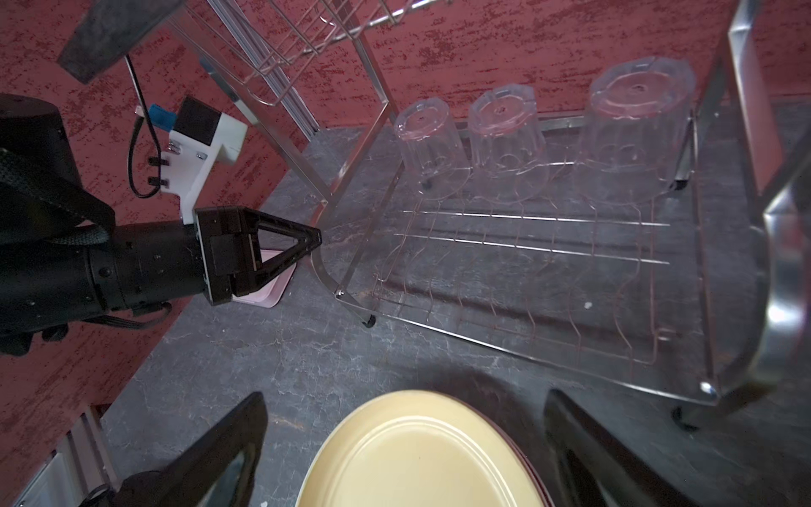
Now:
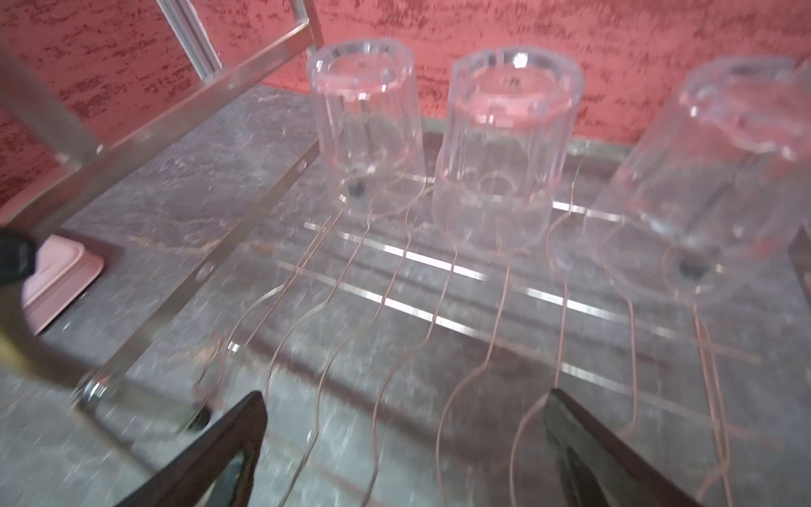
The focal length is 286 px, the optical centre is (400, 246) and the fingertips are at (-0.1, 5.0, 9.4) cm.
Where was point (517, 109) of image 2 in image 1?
[504, 125]
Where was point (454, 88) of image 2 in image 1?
[471, 121]
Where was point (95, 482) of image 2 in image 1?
[331, 352]
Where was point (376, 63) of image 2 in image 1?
[429, 115]
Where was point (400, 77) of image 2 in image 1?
[443, 119]
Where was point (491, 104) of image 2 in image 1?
[490, 129]
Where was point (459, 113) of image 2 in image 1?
[476, 133]
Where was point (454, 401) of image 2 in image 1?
[505, 291]
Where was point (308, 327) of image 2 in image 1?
[414, 270]
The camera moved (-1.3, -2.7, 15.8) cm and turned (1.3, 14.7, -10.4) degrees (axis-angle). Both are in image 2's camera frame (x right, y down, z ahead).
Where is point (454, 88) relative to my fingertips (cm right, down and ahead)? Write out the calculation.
In image 1: (471, 121)
Lens distortion: small, but non-square pixels can throw off triangulation
Depth by eye ≈ 15.2 cm
Right of the camera ≈ 2.9 cm
Down from the camera ≈ -7.9 cm
Offset = (right, down, depth) − fingertips = (2.9, -7.9, 15.2) − (-0.1, 5.0, 9.4) = (3.0, -12.9, 5.8) cm
Between the fingers? no
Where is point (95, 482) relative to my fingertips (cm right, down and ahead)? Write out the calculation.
In image 1: (331, 352)
Lens distortion: small
Corrected for the turn = (331, 352) rotated by (-1.3, -14.7, 10.4) degrees = (224, 349)
Shift in y = 349 − 482 = -133 px
Pixels from centre = 349 − 246 = 103 px
Depth = (focal length × move down − pixels from centre × move ahead) ÷ shift = (286 × (-2.7) − 103 × 15.8) ÷ (-133) = (-772.2 − 1627.4) ÷ (-133) = -2399.6 ÷ (-133) = 18.0 cm
Right of the camera ≈ -19.3 cm
Down from the camera ≈ 14.0 cm
Offset = (right, down, depth) − fingertips = (-19.3, 14.0, 18.0) − (-0.1, 5.0, 9.4) = (-19.2, 9.0, 8.6) cm
Between the fingers? no
